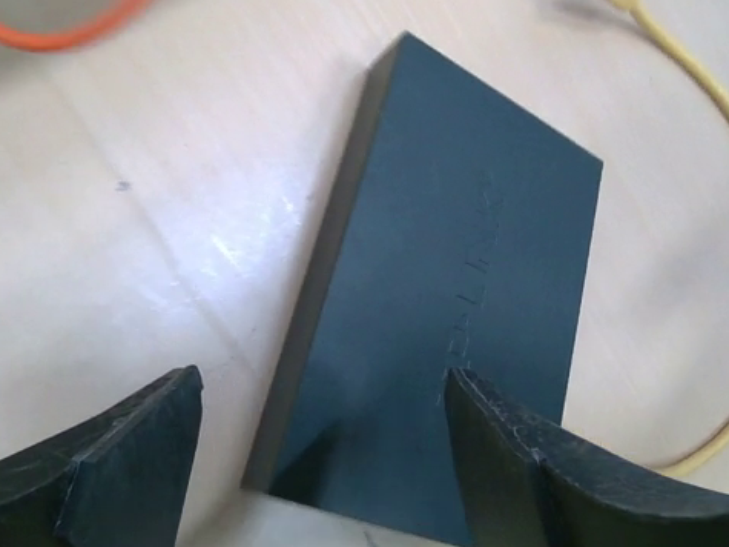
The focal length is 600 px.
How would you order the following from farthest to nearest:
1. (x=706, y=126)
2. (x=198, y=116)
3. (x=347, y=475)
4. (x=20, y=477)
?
(x=706, y=126) → (x=198, y=116) → (x=347, y=475) → (x=20, y=477)

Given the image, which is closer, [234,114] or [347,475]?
[347,475]

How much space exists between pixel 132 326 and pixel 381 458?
3.20 inches

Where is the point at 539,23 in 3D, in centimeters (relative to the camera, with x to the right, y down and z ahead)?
(7.8, -11.2, 27.9)

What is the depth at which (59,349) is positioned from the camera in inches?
6.24

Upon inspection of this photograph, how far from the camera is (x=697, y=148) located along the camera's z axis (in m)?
0.322

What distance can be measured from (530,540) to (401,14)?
0.209 meters

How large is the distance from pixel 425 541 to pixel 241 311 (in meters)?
0.101

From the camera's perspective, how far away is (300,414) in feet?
0.535

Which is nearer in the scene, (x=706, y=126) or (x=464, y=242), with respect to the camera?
(x=464, y=242)

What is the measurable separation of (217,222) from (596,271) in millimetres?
168

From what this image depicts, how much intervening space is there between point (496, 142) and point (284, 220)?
81mm

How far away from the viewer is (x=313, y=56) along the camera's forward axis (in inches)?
8.54

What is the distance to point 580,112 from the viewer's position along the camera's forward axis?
0.922 ft

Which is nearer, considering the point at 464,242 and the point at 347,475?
the point at 347,475

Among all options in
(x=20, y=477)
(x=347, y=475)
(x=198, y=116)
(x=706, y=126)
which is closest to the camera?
(x=20, y=477)

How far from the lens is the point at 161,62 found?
0.621ft

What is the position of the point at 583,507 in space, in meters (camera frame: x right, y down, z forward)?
(0.024, 0.026, 0.066)

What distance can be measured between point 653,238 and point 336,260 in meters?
0.184

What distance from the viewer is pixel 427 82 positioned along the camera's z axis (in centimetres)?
20.7

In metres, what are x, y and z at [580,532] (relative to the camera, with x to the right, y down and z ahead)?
(0.024, 0.029, 0.066)

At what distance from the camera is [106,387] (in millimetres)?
162

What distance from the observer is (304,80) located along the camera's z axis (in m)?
0.213
